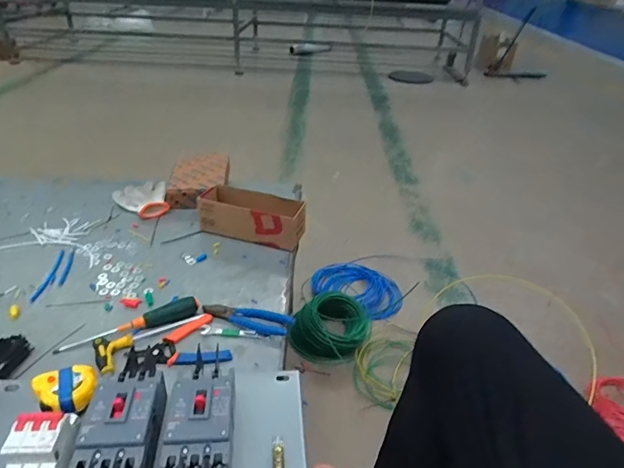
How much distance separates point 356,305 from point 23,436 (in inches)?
38.24

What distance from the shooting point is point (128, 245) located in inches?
37.58

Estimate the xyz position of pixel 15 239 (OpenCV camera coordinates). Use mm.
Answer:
(-646, 12, 961)

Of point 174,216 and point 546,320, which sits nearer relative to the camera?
point 174,216

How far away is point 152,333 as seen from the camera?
2.411 ft

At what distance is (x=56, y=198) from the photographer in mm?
1092

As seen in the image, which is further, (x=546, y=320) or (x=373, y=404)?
(x=546, y=320)

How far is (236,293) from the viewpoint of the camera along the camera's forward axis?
82.8 centimetres

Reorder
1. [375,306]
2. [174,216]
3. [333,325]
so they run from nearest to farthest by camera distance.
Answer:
[174,216] < [333,325] < [375,306]

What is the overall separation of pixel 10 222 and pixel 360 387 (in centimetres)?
94.8

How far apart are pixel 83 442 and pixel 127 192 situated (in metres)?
0.755

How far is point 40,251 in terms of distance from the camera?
36.71 inches

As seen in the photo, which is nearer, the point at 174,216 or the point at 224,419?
the point at 224,419

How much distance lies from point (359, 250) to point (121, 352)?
4.478 ft

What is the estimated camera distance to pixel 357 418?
3.762ft

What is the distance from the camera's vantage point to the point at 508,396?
0.541m

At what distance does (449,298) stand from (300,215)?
0.751 metres

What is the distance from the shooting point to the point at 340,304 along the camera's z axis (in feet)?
4.458

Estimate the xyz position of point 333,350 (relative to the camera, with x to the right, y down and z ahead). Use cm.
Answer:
(6.0, 32.5, 122.8)

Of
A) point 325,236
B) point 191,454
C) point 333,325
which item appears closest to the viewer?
point 191,454

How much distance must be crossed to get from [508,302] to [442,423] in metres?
0.907

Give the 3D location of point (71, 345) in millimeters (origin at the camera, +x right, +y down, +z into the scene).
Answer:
(-386, 179, 708)

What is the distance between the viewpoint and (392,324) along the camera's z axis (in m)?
1.377
